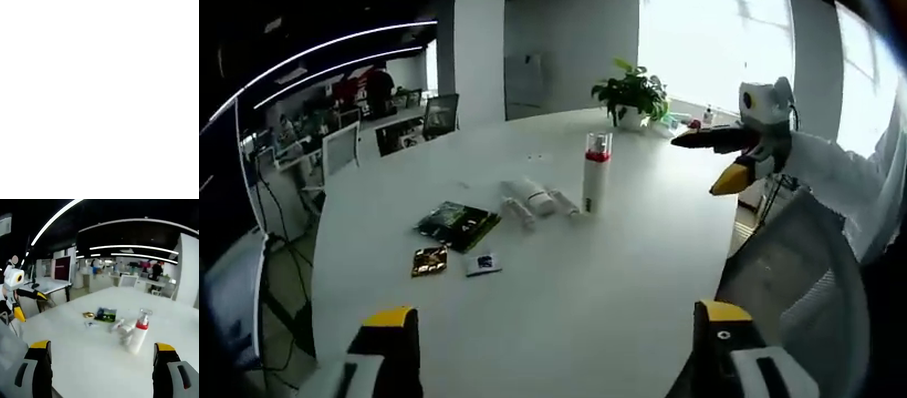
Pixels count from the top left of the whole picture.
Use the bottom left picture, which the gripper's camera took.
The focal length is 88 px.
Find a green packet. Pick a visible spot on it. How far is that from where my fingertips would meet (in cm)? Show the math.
Where the fingertips would meet: pixel (110, 338), depth ≈ 12.8 cm
Green packet: pixel (105, 314), depth ≈ 52.0 cm
Ahead = object depth - fingertip depth = 52.0 - 12.8 = 39.2 cm
Right of the fingertips ≈ 0.5 cm
Down from the fingertips ≈ 1.4 cm
Distance = √(ahead² + right² + down²) = √(39.2² + 0.5² + 1.4²) = 39.2 cm
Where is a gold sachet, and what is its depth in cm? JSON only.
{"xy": [88, 314], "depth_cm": 51.1}
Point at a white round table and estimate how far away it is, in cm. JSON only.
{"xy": [89, 365], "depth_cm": 22.5}
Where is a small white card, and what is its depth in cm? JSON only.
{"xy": [90, 323], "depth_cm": 43.4}
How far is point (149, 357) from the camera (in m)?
0.243
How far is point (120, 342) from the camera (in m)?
0.322
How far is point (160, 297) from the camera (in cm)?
89.4
